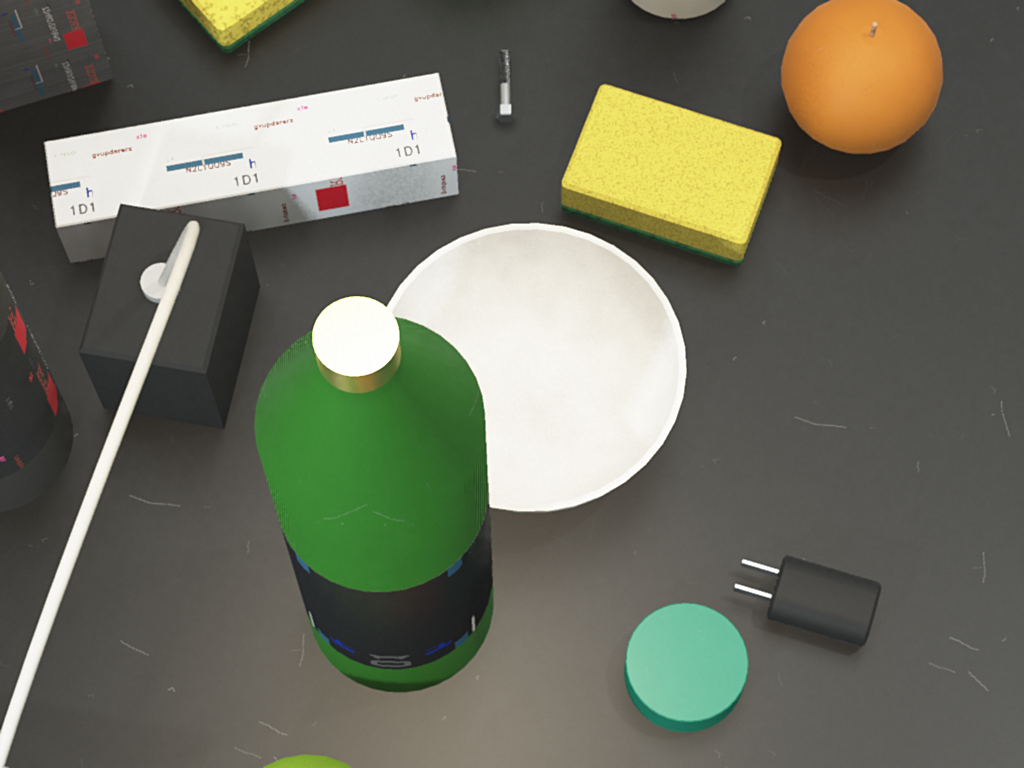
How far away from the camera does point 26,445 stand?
41.74 inches

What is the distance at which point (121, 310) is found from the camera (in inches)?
42.02

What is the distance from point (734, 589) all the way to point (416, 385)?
0.300m

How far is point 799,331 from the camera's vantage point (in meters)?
1.142

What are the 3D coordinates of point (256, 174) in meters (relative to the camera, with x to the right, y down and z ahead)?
(-0.126, -0.103, 1.131)

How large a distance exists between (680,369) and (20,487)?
0.317 metres

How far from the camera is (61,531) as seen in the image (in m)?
1.104

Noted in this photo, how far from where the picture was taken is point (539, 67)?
1.201 meters

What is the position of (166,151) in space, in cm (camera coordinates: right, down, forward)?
(-17.1, -11.5, 113.6)

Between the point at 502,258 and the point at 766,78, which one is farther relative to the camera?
the point at 766,78

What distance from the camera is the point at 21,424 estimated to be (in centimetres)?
104.2

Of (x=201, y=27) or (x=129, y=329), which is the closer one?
(x=129, y=329)

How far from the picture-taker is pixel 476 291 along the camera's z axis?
1.129 meters

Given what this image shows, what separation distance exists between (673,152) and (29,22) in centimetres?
32.4

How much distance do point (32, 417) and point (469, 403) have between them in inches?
10.78

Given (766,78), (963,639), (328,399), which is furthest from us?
(766,78)

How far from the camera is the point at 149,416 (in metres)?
1.124
